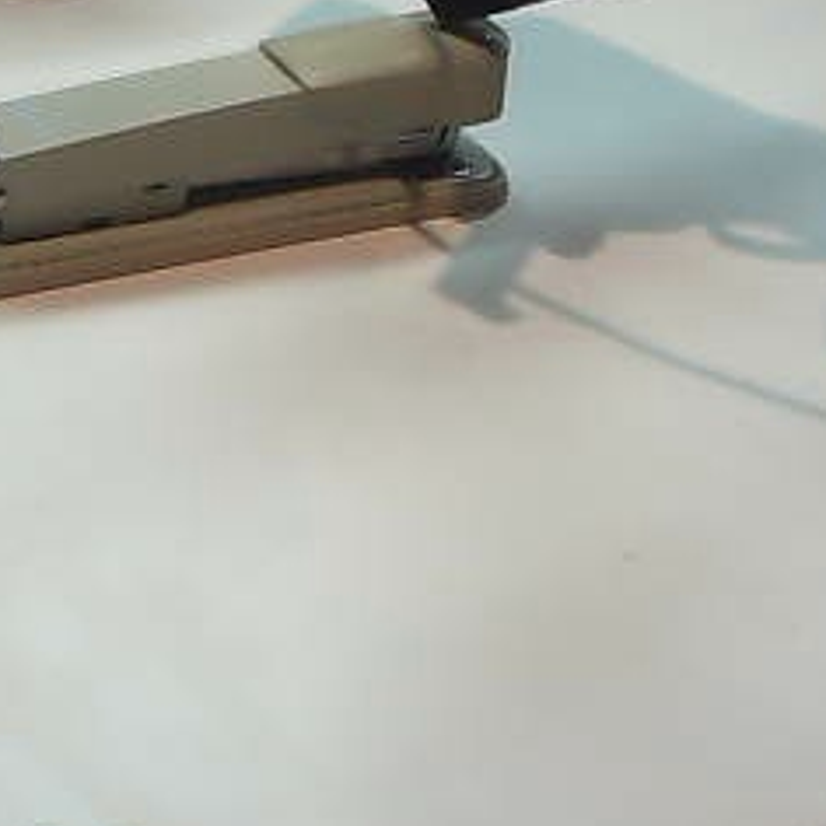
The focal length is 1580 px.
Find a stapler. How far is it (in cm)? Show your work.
Position in the image: (323, 134)
Edge pixels: (198, 66), (229, 252)
Span in pixels = √((229 - 198)² + (252 - 66)²) = 189 px
True span ≈ 4.6 cm
Depth = focal length · true span / span in pixels = 1580 · 4.6 / 189 = 38.5 cm
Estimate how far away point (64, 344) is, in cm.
34.7
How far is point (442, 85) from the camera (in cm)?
39.9
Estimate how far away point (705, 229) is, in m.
0.43
